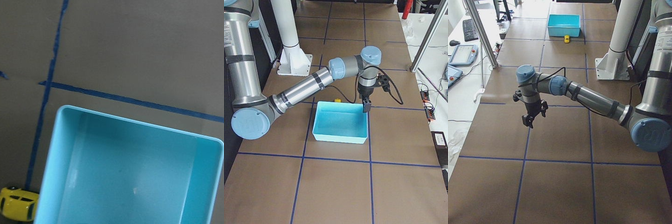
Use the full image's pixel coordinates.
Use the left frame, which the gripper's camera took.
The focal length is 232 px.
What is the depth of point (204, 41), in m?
0.44
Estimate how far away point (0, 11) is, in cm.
43.8
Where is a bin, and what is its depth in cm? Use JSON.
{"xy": [128, 174], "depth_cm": 43.4}
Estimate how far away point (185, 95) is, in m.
0.44
